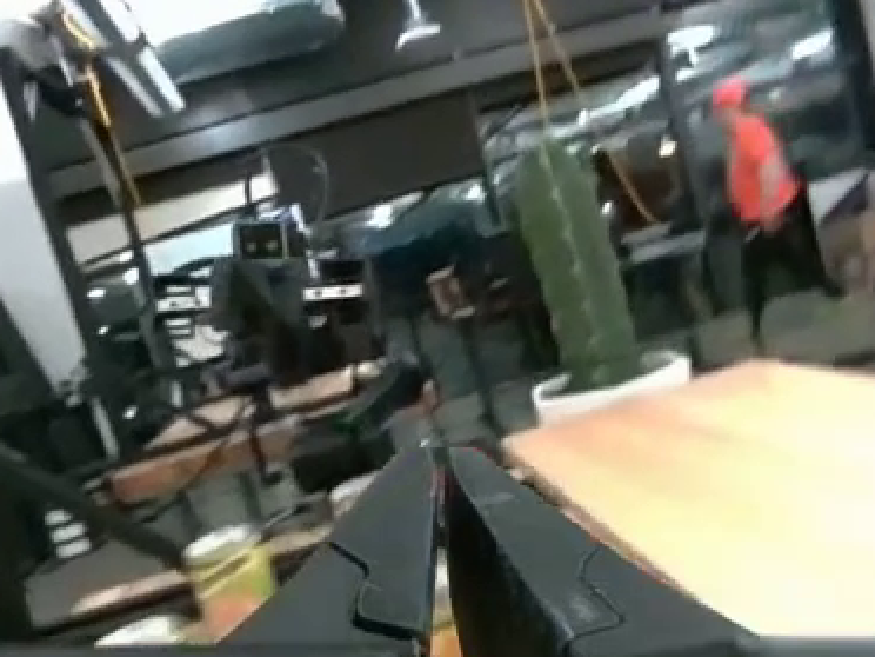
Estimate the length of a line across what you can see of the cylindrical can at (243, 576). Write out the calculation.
Real size ~ 6.4 cm
Opposite edges: (196, 591), (272, 567)
Size in pixels = sqrt((272 - 196)**2 + (591 - 567)**2) = 80 px
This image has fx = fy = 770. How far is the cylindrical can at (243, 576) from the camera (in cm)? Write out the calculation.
Depth = focal length * real size / size in pixels = 770 * 6.4 / 80 = 61.6 cm
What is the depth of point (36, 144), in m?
3.199
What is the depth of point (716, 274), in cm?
465.0
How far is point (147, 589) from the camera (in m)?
0.836
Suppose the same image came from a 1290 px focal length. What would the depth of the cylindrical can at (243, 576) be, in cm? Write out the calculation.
Depth = focal length * real size / size in pixels = 1290 * 6.4 / 80 = 103.2 cm
